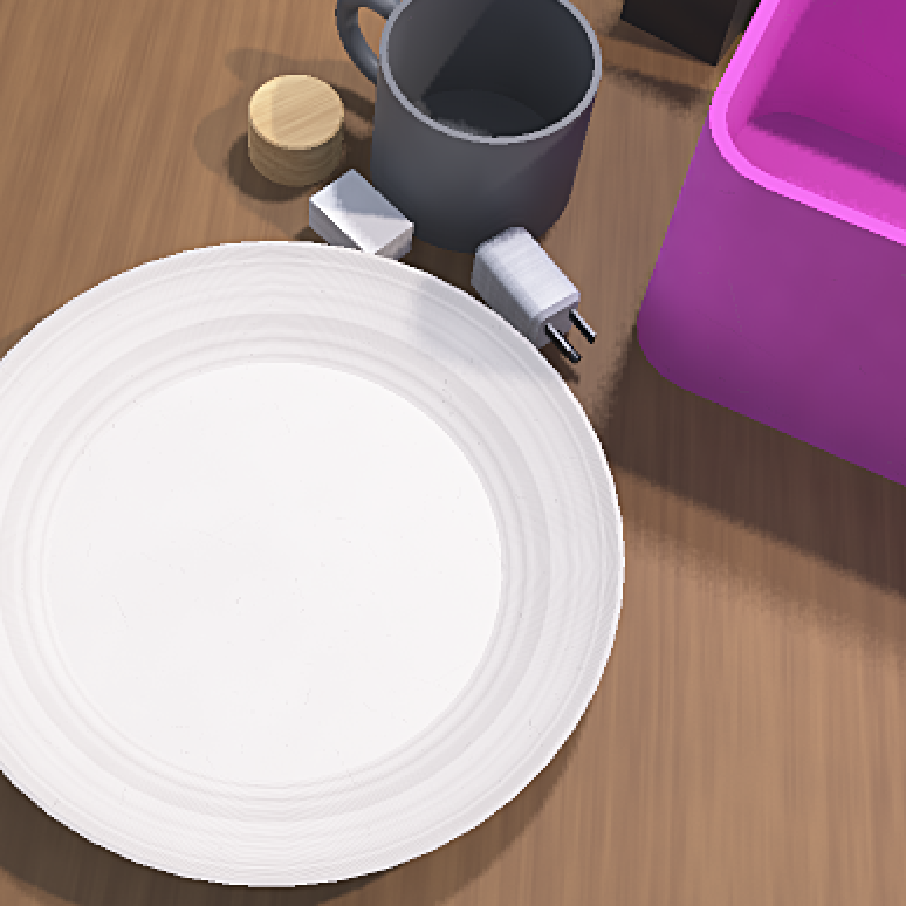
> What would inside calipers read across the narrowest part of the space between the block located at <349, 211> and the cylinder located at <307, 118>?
Roughly 0.014 m.
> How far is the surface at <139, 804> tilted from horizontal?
Roughly 31 deg.
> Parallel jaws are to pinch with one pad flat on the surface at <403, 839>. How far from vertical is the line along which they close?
Roughly 33 deg.
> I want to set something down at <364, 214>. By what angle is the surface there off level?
Roughly 0 deg.
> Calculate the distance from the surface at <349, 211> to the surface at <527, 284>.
Roughly 0.084 m.
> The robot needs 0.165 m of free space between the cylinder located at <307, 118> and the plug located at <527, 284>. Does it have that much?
Nope.
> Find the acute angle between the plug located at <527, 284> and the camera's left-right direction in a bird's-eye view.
Roughly 54 deg.
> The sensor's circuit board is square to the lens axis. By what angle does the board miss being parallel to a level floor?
Roughly 28 deg.
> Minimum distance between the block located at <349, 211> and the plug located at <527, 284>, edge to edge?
Roughly 0.030 m.
